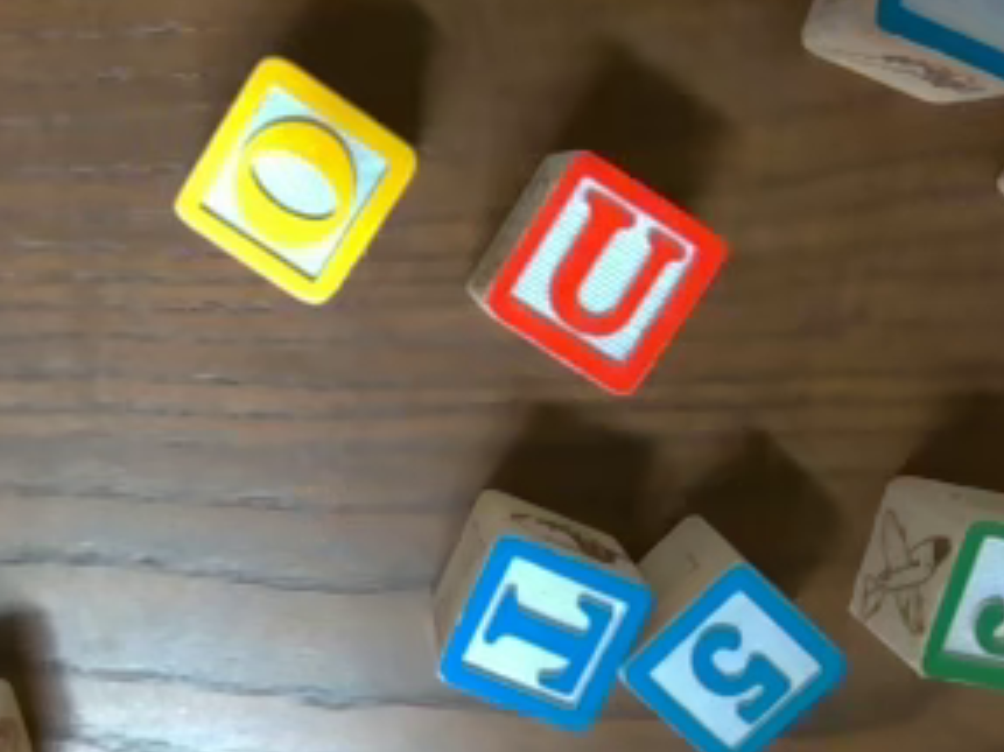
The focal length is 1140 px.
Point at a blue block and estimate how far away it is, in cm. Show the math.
Position in the image: (736, 673)
Edges: (677, 728), (796, 609)
Size in the image = sqrt((796 - 677)**2 + (728 - 609)**2) = 168 px
Physical size ~ 3.0 cm
Depth = focal length * physical size / size in the image = 1140 * 3.0 / 168 = 20.4 cm
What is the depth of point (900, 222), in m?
0.210
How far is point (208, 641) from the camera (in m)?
0.236
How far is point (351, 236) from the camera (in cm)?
18.4
